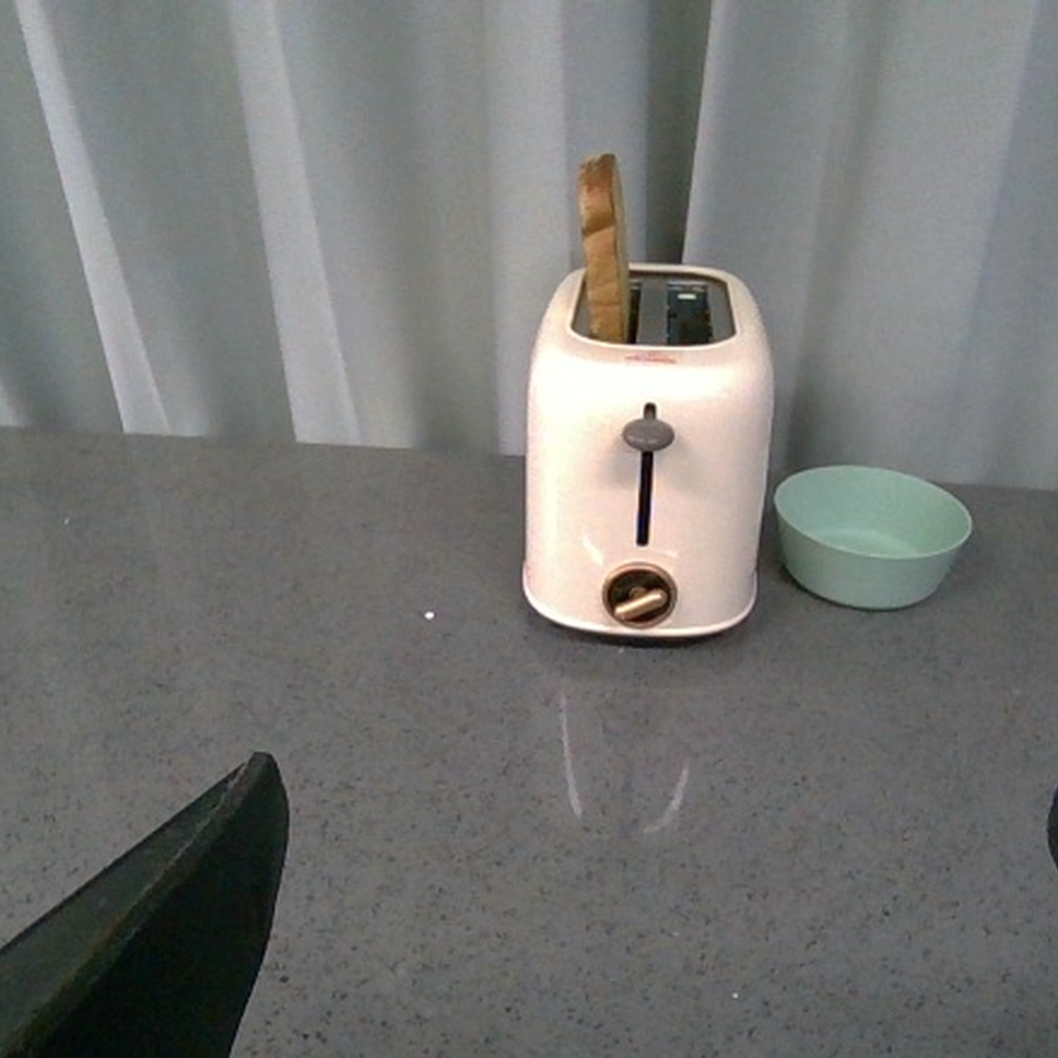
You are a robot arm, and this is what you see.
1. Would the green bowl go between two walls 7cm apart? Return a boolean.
false
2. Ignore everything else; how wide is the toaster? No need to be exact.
12cm
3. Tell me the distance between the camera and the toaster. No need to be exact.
44cm
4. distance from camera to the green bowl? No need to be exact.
64cm
